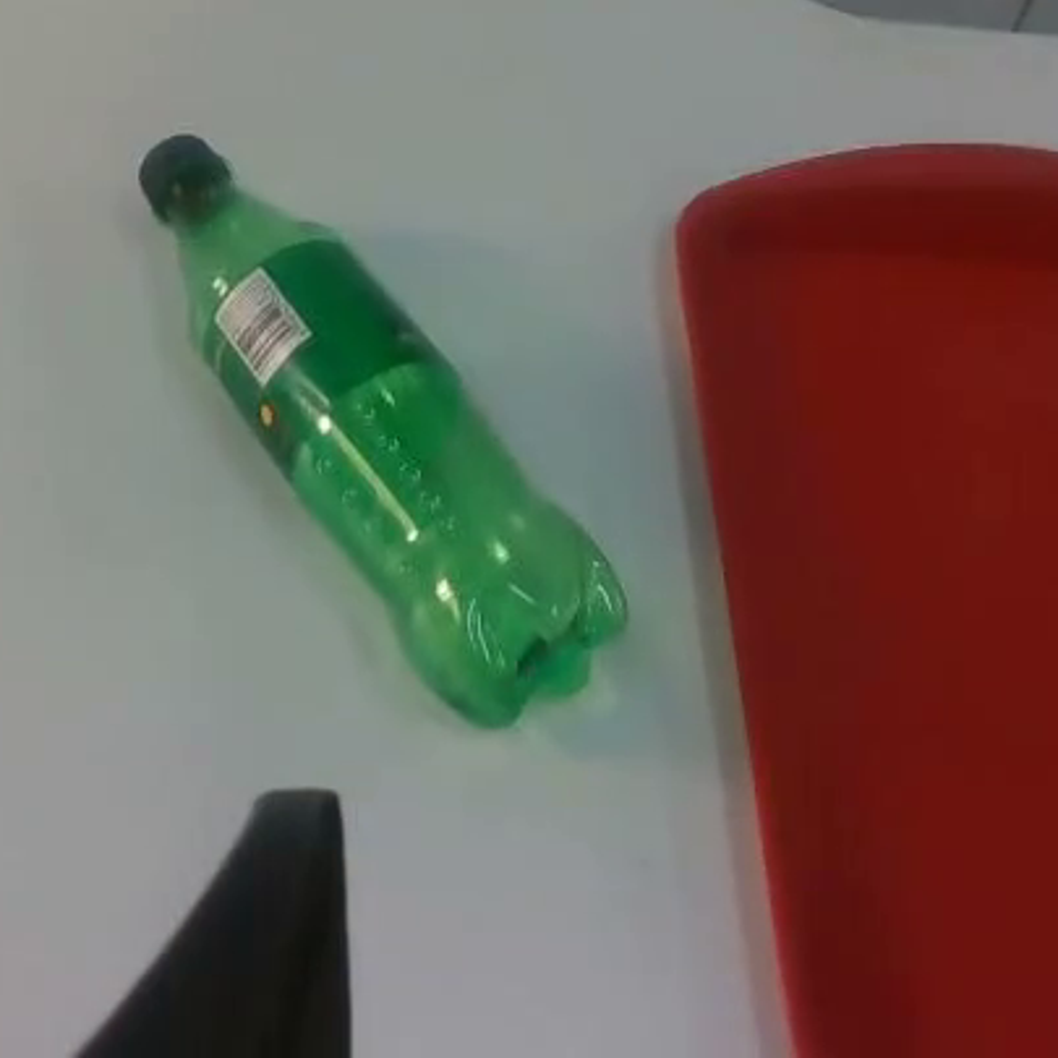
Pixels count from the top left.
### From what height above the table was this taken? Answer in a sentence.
The camera is 40.3 cm above the table.

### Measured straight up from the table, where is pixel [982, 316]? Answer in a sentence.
Pixel [982, 316] is 0.0 cm above the table.

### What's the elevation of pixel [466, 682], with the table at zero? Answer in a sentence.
Measured up from the table, pixel [466, 682] is at 2.6 cm.

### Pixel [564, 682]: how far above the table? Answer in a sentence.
Pixel [564, 682] is 1.8 cm above the table.

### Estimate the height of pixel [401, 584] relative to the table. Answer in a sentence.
Relative to the table, the height of pixel [401, 584] is 3.0 cm.

